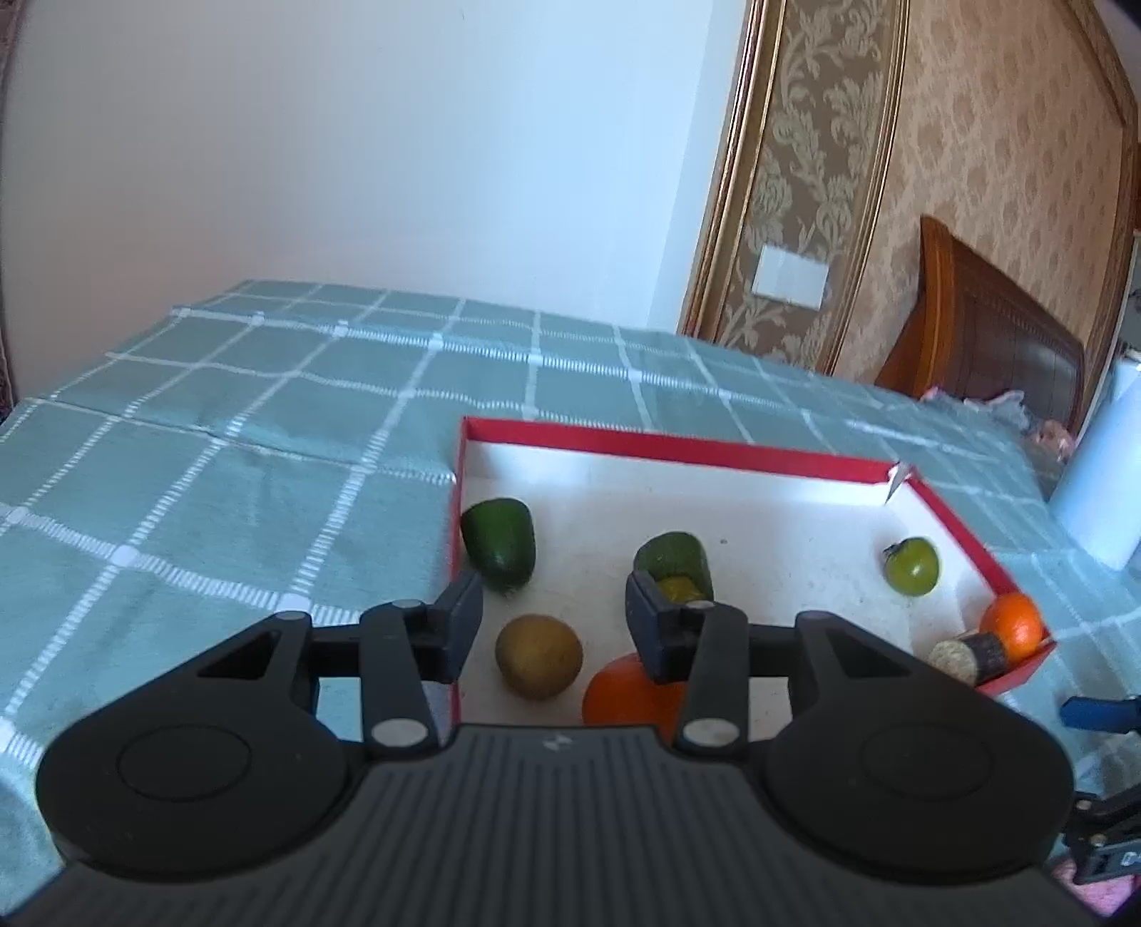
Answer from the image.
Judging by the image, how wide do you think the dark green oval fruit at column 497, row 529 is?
~2.8 centimeters
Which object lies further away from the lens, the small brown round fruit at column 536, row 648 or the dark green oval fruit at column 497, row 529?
the dark green oval fruit
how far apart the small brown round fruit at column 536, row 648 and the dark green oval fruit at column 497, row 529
~5.9 centimeters
